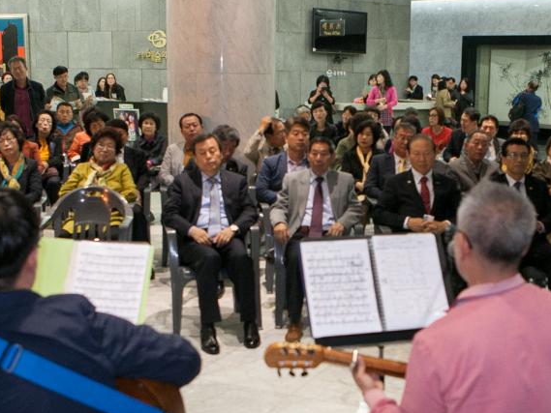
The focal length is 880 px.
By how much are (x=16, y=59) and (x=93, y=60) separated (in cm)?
699

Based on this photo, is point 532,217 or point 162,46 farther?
point 162,46

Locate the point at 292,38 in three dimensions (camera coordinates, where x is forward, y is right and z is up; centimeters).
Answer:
(1744, 36, 331)

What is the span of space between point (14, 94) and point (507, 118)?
43.0 feet

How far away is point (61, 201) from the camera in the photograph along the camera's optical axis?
5701 mm

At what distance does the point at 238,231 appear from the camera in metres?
5.76

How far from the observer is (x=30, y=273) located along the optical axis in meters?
2.14

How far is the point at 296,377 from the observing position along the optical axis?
16.5 feet

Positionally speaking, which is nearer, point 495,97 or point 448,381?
point 448,381

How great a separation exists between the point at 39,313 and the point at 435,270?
1645mm

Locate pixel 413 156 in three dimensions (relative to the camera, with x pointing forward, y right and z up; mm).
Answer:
(5752, 916, 333)

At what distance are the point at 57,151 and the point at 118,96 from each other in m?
8.66

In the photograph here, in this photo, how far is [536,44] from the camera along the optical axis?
20.5 m

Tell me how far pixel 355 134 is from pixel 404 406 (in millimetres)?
5583

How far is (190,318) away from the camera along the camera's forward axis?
611cm

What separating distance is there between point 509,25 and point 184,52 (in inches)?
598

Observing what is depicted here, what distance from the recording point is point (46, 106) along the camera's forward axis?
10233 millimetres

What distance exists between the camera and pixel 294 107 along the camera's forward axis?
58.0 feet

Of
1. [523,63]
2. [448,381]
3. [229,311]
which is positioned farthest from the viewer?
[523,63]

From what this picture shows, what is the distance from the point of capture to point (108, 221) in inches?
222

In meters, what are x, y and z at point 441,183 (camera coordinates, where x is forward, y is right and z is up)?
(5.90, 1.13, 0.16)

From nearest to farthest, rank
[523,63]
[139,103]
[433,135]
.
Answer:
[433,135] < [139,103] < [523,63]
